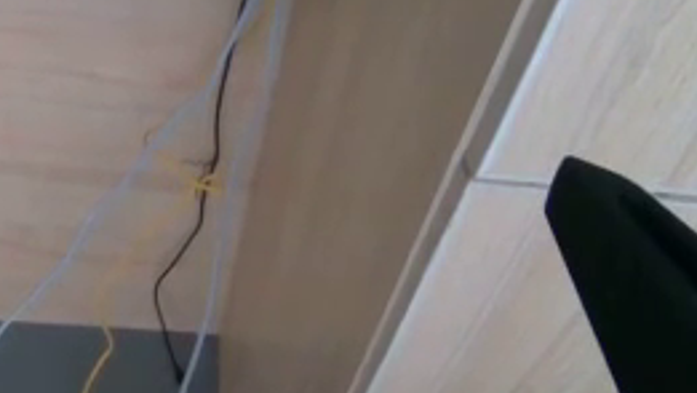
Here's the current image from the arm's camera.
Report the depth value at the point at <164, 169>. I need it in cm. Leave out the unit.
108.1
Between the point at <30, 271> and the point at <265, 126>, which is nearer the lens?
point at <265, 126>
Find out if the point at <113, 145> is farther than 47 cm from the camera
Write 1 for yes and 0 for no.
1
distance the point at <487, 44> and the point at <164, 169>
I need it in cm. Leave out the unit.
69.3
Which is the closer of the two, the point at <487, 44> or the point at <68, 217>?
point at <487, 44>
